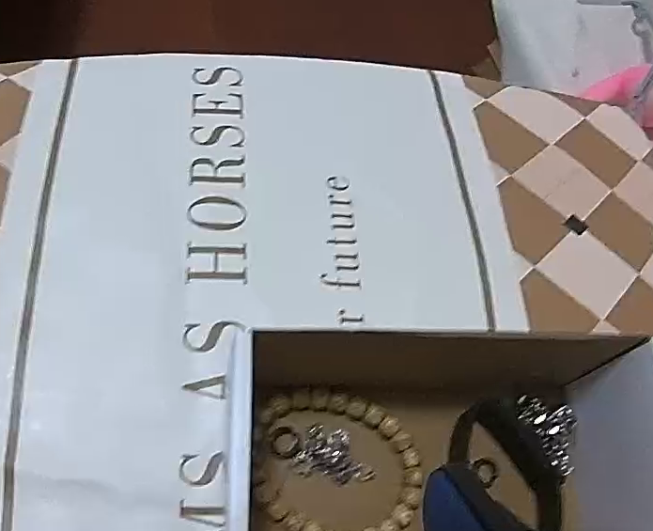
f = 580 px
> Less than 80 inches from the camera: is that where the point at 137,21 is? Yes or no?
Yes
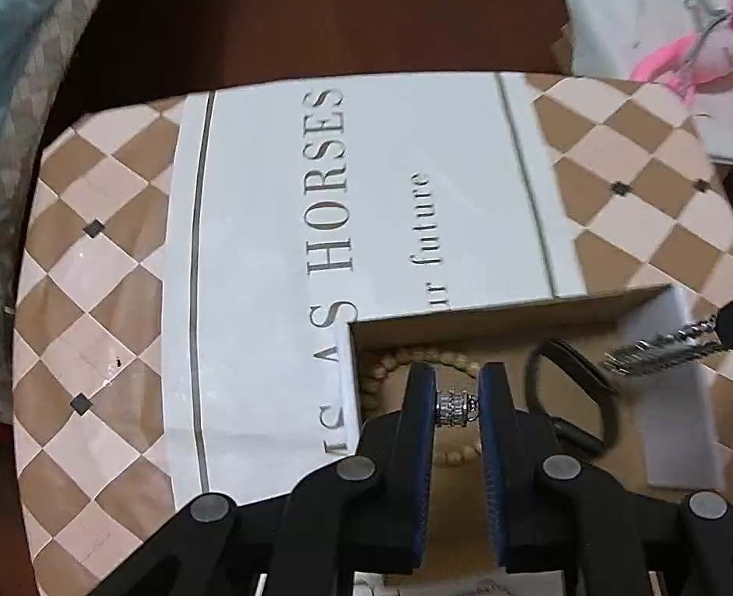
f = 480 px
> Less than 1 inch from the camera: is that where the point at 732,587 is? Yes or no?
No
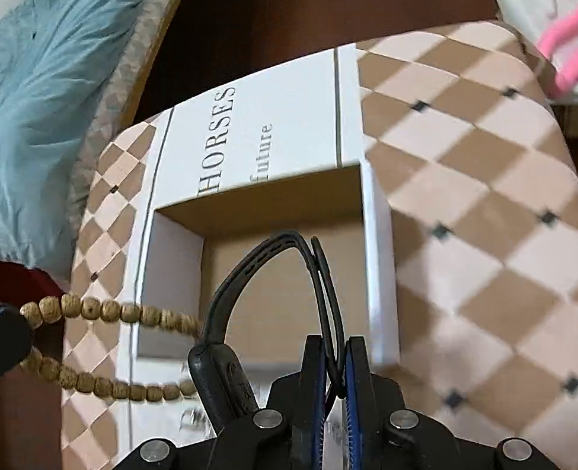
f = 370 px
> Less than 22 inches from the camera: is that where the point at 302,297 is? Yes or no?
Yes
